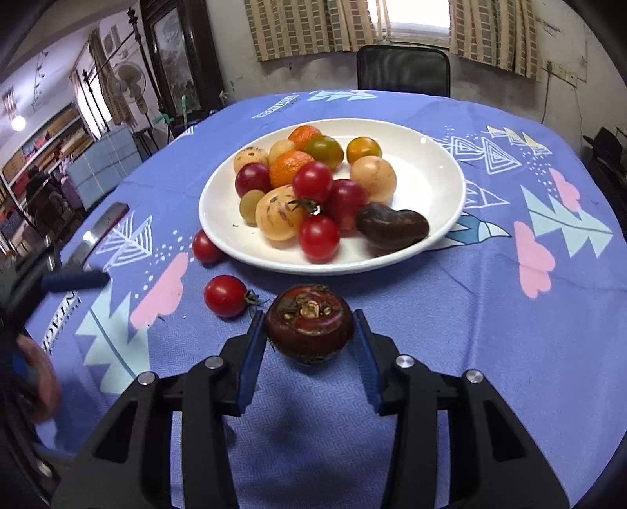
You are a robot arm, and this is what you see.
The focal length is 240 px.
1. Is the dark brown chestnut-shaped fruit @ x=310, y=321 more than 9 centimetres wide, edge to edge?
No
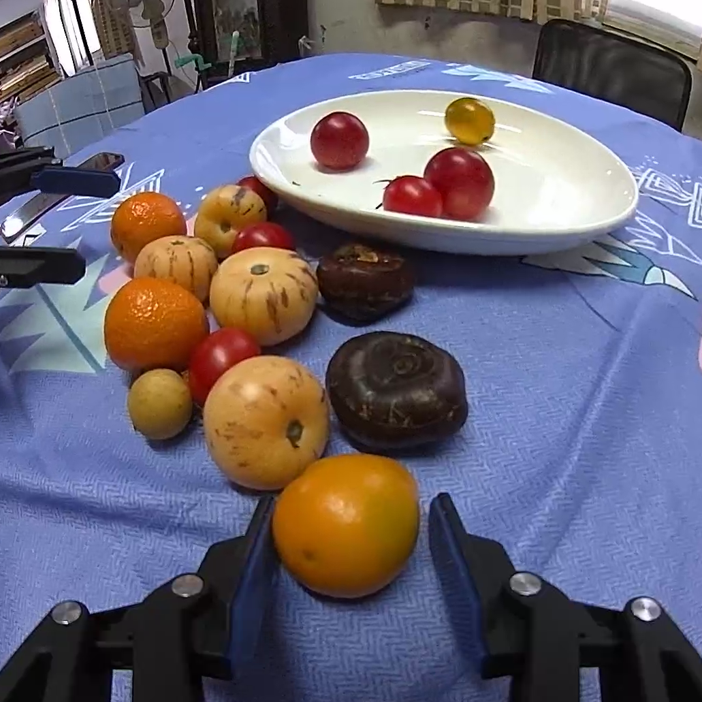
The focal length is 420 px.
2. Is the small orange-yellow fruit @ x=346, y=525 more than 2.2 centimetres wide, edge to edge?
Yes
